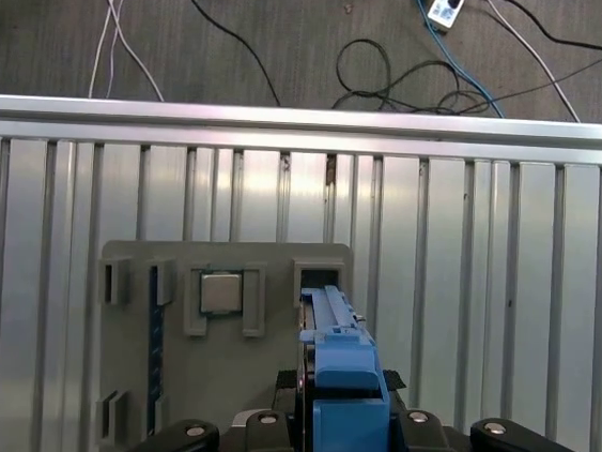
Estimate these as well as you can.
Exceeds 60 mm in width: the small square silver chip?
No
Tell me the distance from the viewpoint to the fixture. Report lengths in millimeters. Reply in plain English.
Roughly 350 mm.
